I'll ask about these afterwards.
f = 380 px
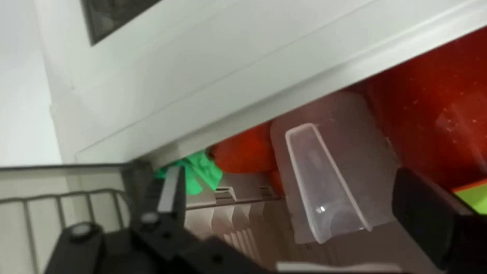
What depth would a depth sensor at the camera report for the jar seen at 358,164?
20.6 cm.

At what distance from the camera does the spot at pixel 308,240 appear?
I'd estimate 22.3 cm.

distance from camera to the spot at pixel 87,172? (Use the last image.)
14.0 cm.

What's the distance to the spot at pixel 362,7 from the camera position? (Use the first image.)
12.8 cm from the camera.

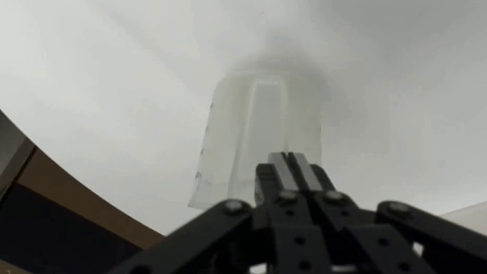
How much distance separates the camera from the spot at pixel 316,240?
I'd estimate 10.0 cm.

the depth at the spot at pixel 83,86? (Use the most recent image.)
The camera is 29.1 cm from the spot at pixel 83,86.

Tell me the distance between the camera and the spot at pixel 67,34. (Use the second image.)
I'd say 25.3 cm.

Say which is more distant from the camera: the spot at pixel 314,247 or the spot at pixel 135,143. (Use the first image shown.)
It would be the spot at pixel 314,247.

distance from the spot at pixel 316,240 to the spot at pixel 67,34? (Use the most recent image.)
Just about 22.8 cm.

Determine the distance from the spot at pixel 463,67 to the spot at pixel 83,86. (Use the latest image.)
That's roughly 26.4 cm.

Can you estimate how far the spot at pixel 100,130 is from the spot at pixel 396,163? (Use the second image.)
Looks like 25.7 cm.

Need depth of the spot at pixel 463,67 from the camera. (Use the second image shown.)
Its depth is about 24.1 cm.

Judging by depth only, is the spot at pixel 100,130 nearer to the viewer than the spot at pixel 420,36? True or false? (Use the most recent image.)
False.

